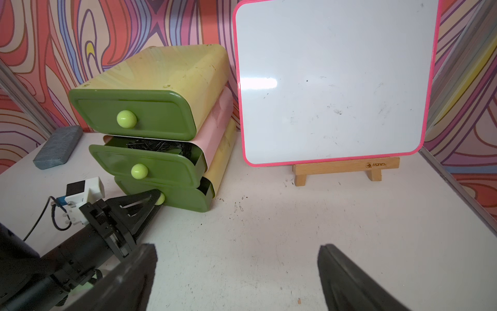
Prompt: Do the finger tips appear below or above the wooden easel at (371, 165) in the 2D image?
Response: below

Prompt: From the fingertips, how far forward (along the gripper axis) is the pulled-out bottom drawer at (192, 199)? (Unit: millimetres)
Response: 194 millimetres

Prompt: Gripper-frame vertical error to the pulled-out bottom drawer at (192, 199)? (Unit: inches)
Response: down by 5.0 inches

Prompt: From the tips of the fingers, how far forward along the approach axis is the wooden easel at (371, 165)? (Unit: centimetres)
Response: 22.8 centimetres

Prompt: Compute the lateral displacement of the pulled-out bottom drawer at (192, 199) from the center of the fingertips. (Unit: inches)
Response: left by 3.6 inches

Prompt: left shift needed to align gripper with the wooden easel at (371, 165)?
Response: nope

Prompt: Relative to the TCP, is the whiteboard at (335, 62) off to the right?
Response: yep

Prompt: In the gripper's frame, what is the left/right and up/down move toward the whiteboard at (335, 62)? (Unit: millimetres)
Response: right by 170 millimetres, then up by 88 millimetres

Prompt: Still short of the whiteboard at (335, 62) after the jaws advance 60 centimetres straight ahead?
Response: nope

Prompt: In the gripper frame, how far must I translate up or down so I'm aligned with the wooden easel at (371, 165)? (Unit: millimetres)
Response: down by 77 millimetres

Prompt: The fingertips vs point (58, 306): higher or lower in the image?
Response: higher

